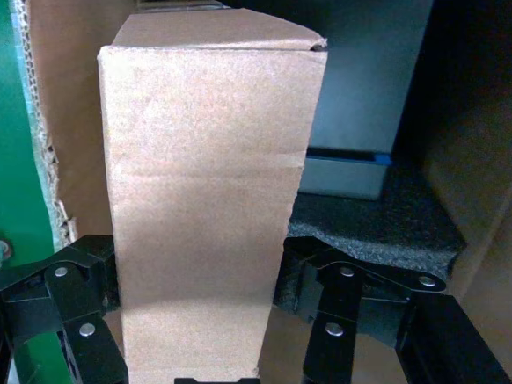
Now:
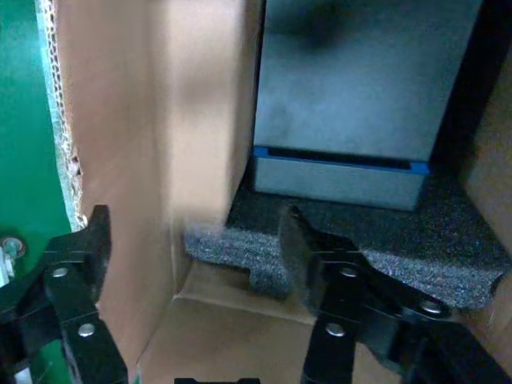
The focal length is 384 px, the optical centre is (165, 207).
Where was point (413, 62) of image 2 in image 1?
[373, 60]
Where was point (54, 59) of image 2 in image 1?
[28, 55]
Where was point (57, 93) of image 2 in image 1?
[32, 87]
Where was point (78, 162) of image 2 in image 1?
[54, 151]
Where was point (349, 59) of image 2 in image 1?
hidden
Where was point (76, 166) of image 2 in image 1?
[51, 155]
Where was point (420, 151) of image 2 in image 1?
[384, 144]
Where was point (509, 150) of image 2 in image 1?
[462, 141]
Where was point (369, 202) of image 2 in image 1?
[338, 192]
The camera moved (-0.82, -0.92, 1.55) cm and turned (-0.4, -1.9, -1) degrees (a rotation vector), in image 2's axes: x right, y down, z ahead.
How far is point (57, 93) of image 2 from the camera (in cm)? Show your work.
Same point in image 1: (32, 87)
Lens distortion: small
With the camera's turn undone = (32, 87) rotated by (0.4, 1.9, 1) degrees = (48, 83)
Shift in y = 83 - 93 = -10 px
Pixels from centre = 83 - 207 = -124 px
Depth = (focal length * move down - pixels from centre * move ahead) / shift = (384 * (-0.92) - (-124) * 1.55) / (-10) = (-353.28 - (-192.2)) / (-10) = -161.08 / (-10) = 16.1 cm
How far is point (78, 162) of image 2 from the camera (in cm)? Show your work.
Same point in image 1: (54, 151)
Lens distortion: small
With the camera's turn undone = (54, 151) rotated by (0.4, 1.9, 1) degrees = (69, 147)
Shift in y = 147 - 162 = -15 px
Pixels from centre = 147 - 207 = -60 px
Depth = (focal length * move down - pixels from centre * move ahead) / shift = (384 * (-0.92) - (-60) * 1.55) / (-15) = (-353.28 - (-93)) / (-15) = -260.28 / (-15) = 17.4 cm
